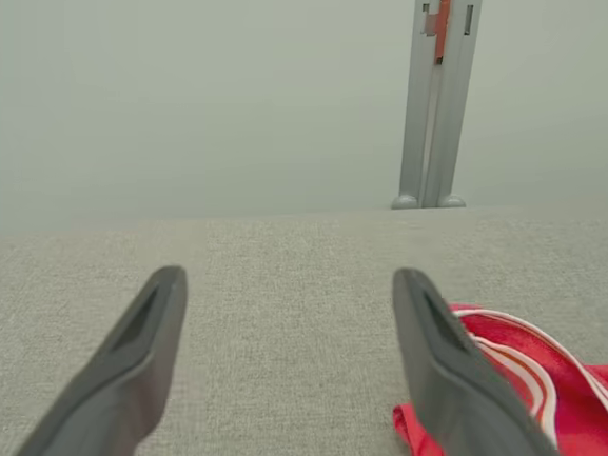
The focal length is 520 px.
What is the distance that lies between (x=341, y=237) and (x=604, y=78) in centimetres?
51.0

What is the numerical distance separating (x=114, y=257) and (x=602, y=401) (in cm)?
33.2

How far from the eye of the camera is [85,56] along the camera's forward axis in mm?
661

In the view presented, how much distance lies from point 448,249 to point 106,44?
513 millimetres

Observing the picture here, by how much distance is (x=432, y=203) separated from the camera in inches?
31.12

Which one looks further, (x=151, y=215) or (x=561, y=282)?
(x=151, y=215)

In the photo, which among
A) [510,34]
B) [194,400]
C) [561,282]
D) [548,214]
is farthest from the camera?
[510,34]

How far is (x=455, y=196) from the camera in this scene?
78.4 cm

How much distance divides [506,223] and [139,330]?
0.404m

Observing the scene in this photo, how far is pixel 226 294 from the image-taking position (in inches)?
13.49

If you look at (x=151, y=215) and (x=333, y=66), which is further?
(x=151, y=215)

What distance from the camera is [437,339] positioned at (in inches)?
3.49

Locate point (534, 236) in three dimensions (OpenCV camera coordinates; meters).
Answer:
(0.180, 0.007, 0.413)

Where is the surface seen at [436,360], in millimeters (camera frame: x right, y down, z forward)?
(22, 22, 85)

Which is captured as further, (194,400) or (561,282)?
(561,282)

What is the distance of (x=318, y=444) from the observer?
0.238 metres

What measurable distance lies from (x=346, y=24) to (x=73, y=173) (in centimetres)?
43.3

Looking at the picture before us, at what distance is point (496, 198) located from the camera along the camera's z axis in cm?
78.7

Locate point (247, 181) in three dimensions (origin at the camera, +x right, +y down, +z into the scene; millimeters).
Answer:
(-84, -68, 758)

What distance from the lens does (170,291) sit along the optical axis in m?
0.093

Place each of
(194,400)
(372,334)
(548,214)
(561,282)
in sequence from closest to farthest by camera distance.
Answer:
(194,400), (372,334), (561,282), (548,214)

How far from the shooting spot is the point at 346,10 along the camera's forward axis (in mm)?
657

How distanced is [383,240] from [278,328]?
0.136 metres
